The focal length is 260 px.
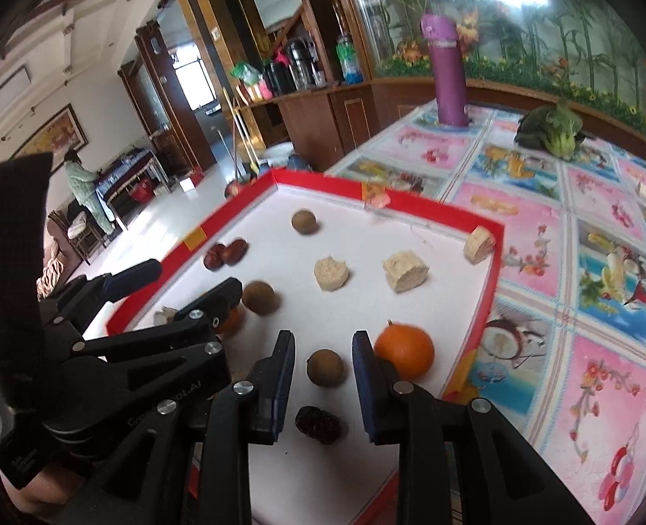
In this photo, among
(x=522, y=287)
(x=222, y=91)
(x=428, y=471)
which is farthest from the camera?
(x=222, y=91)

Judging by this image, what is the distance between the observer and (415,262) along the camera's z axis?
0.160 m

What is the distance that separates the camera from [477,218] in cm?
17.9

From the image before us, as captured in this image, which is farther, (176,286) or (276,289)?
(176,286)

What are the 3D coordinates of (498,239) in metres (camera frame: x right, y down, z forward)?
(0.135, -0.019, 0.168)

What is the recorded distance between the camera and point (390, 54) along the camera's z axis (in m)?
1.034

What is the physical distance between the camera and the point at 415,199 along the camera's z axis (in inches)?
8.29

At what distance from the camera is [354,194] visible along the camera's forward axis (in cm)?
25.1

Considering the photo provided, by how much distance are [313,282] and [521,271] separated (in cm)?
17.0

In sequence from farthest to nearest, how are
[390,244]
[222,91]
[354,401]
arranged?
[222,91]
[390,244]
[354,401]

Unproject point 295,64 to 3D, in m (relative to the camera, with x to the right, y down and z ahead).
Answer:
(-0.183, -1.315, 1.363)

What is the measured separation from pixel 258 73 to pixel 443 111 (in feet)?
5.272

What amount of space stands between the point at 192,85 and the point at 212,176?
2.337m

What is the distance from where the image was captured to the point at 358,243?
0.221 metres

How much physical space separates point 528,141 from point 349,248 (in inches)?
14.23

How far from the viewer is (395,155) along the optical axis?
340mm

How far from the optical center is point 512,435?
0.046 m

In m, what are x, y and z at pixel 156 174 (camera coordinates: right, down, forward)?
(-2.335, -1.255, 2.984)

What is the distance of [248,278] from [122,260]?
2820mm

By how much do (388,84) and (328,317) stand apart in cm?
139.4

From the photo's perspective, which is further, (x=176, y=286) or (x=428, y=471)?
(x=176, y=286)

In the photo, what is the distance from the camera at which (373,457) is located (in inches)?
4.21
